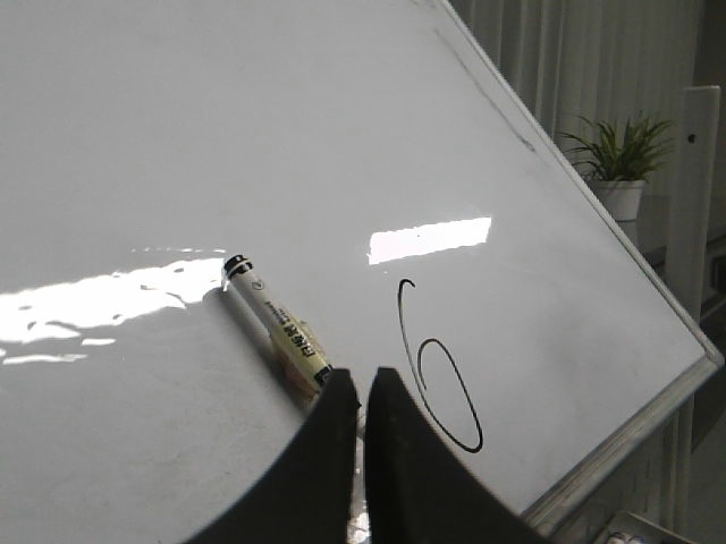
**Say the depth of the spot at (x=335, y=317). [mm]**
approx. 363 millimetres

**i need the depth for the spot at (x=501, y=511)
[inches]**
approx. 2.7 inches

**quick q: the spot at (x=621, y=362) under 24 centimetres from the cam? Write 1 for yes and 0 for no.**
0

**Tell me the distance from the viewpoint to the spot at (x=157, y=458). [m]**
approx. 0.259 metres

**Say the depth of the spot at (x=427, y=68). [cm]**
approx. 64.7 centimetres

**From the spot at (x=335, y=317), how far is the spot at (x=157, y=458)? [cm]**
approx. 13.9 centimetres

